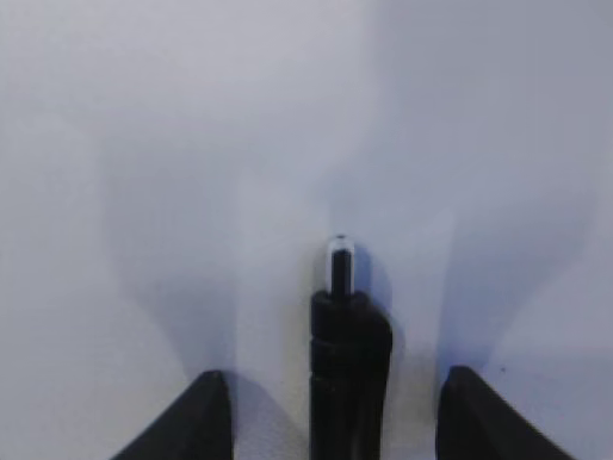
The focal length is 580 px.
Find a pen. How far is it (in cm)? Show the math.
Pixel: (347, 393)
Opposite edges: (309, 403), (383, 404)
Size in the image = sqrt((383 - 309)**2 + (404 - 403)**2) = 74 px
Actual size ~ 1.5 cm
Depth = focal length * actual size / size in the image = 580 * 1.5 / 74 = 11.8 cm
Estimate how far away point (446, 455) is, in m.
0.112
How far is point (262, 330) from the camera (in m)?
0.118
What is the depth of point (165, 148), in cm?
10.8
